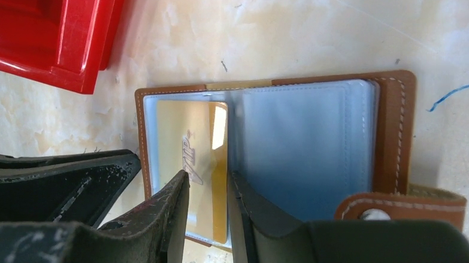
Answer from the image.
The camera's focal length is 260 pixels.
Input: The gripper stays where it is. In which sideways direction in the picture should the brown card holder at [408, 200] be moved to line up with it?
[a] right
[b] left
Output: b
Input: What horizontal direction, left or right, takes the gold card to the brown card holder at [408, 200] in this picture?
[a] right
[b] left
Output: a
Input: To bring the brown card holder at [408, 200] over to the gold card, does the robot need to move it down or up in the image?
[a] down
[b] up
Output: b
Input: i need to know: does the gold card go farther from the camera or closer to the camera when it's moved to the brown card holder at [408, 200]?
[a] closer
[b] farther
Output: a
